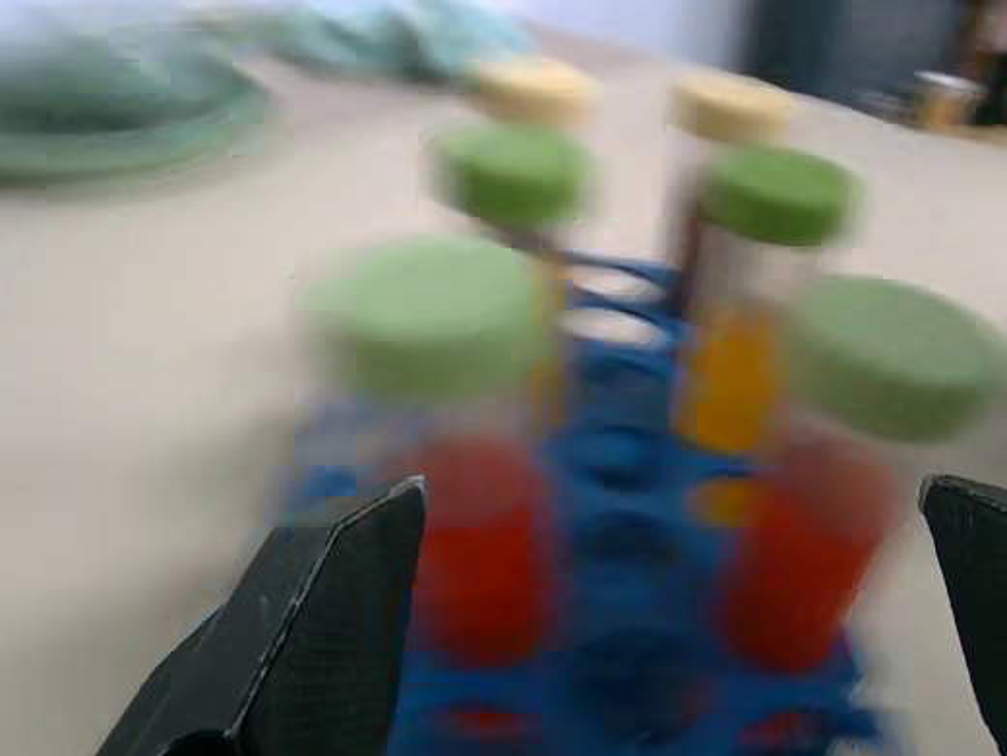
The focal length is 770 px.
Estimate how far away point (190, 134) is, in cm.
44.4
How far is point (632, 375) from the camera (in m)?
0.236
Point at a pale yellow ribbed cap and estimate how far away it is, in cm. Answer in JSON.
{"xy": [717, 105], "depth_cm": 22.4}
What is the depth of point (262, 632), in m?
0.063
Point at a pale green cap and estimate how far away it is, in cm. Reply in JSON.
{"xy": [895, 361], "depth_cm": 11.5}
